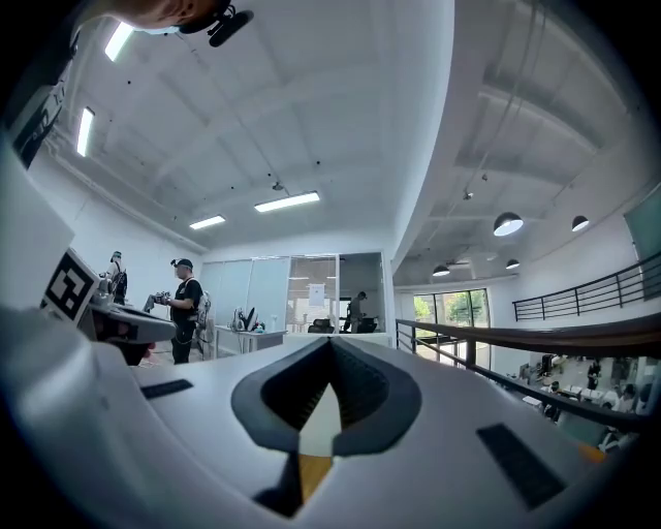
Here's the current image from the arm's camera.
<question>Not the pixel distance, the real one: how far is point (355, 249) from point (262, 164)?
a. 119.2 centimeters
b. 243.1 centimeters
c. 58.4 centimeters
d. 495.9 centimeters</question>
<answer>b</answer>
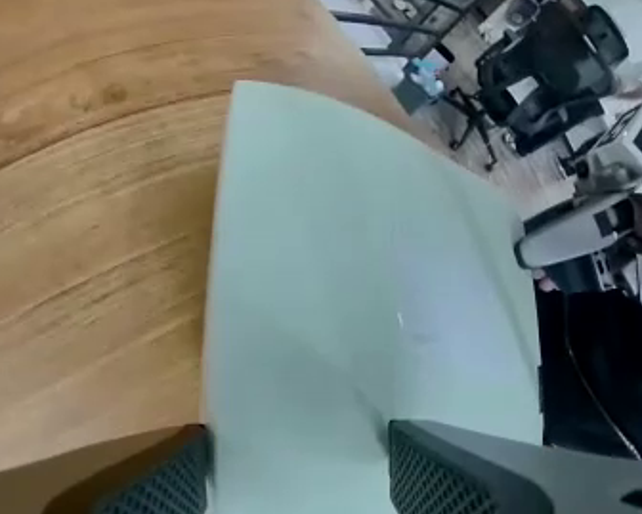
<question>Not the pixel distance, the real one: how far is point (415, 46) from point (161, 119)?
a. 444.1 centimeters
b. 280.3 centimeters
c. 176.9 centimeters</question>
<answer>c</answer>
